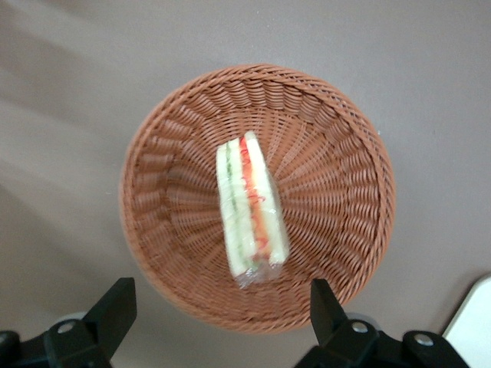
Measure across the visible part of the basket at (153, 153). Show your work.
Actual span ~ 29.0 cm
Opposite edges: (139, 262), (376, 133)
Apparent span = sqrt((376 - 139)**2 + (262 - 133)**2) = 270 px
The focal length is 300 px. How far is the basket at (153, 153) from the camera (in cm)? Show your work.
Depth = focal length * actual span / apparent span = 300 * 29.0 / 270 = 32.2 cm
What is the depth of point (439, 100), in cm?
33.5
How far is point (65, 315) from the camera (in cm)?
42.2
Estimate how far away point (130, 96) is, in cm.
36.3
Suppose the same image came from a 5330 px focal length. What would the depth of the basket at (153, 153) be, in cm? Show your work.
Depth = focal length * actual span / apparent span = 5330 * 29.0 / 270 = 572.5 cm
